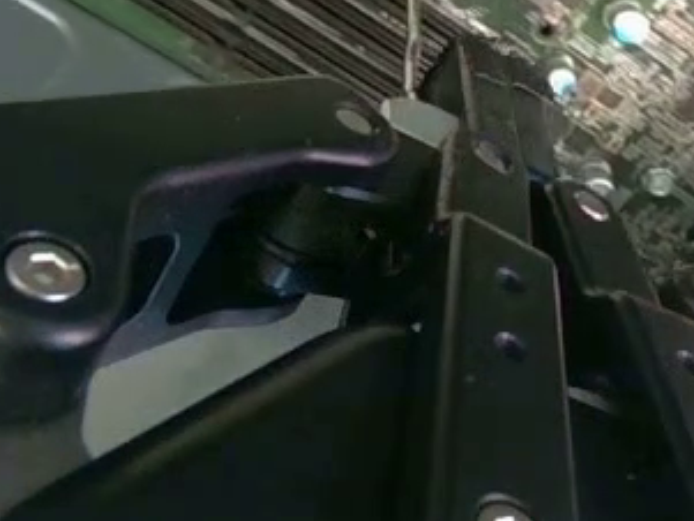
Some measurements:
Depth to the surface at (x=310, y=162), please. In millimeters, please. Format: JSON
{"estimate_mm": 102}
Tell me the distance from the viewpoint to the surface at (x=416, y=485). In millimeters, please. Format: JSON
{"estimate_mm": 69}
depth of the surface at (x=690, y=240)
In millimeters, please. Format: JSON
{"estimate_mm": 237}
